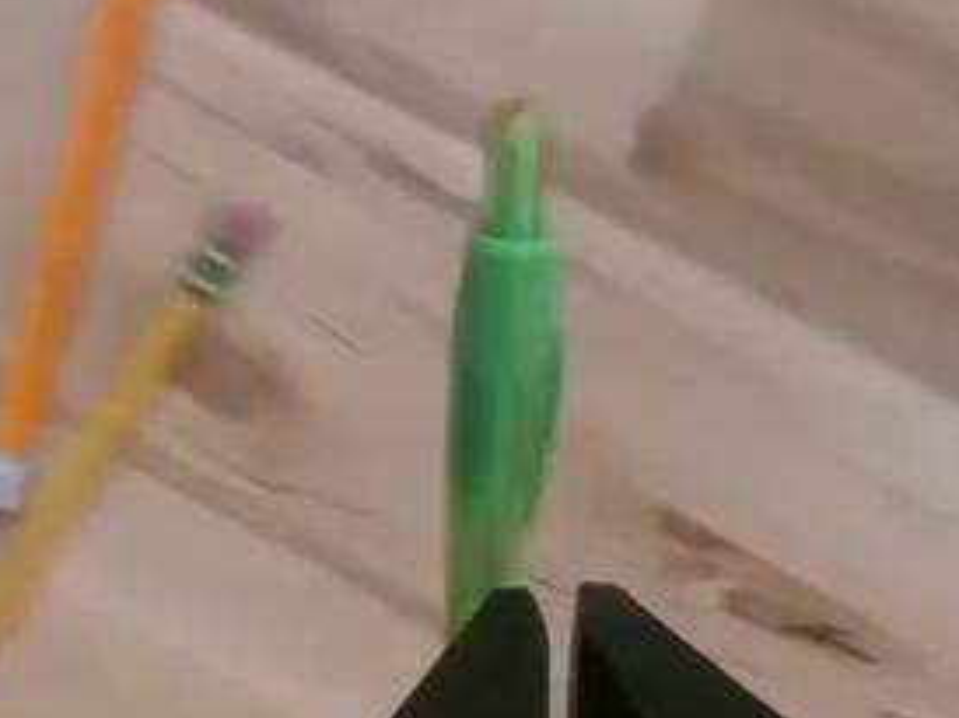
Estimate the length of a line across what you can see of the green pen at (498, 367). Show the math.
True size ≈ 2.2 cm
Edges: (453, 365), (565, 372)
Size in pixels = √((565 - 453)² + (372 - 365)²) = 112 px
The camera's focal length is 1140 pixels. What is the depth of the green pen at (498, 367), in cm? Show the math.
Distance from the camera = focal length · true size / size in pixels = 1140 · 2.2 / 112 = 22.4 cm
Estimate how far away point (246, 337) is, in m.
0.237
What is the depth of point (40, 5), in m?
0.229
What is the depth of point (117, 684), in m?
0.270
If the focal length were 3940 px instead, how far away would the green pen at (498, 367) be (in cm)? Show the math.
Distance from the camera = focal length · true size / size in pixels = 3940 · 2.2 / 112 = 77.4 cm
